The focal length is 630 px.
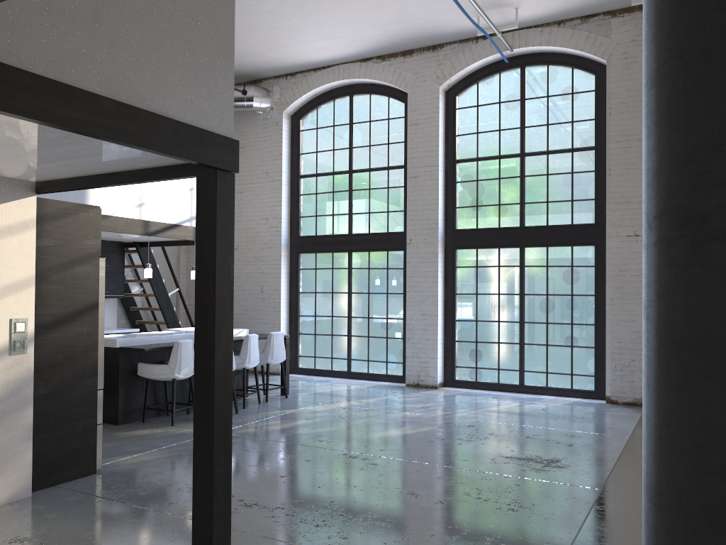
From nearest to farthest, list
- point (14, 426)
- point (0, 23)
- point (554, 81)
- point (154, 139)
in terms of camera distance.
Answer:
point (0, 23), point (154, 139), point (14, 426), point (554, 81)

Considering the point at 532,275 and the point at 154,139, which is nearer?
the point at 154,139

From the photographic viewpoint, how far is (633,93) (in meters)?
8.54

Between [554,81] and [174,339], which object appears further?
[554,81]

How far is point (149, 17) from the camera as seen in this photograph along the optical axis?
10.4 ft

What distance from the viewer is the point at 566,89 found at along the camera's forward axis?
929 centimetres

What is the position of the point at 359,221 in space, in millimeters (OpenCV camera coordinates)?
(-68, -1050, 10926)

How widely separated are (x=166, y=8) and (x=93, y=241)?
2441 mm

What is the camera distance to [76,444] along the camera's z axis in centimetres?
497

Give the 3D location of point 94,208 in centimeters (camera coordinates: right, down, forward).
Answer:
(-219, -60, 512)

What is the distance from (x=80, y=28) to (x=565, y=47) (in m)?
7.75

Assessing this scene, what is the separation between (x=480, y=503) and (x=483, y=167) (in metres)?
6.44

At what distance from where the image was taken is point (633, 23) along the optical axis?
856cm

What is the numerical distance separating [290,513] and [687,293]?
11.2ft

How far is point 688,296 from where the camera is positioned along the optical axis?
1.46 meters

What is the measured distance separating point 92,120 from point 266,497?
9.58ft

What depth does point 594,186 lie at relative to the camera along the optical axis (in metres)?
9.06

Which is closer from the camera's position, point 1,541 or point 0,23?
point 0,23

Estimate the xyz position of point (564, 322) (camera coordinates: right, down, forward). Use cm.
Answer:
(296, 59, 924)

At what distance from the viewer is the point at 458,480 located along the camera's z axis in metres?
5.02

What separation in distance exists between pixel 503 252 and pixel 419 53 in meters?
3.46

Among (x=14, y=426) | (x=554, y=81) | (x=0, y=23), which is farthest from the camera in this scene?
(x=554, y=81)

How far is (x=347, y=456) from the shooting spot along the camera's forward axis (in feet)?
18.8
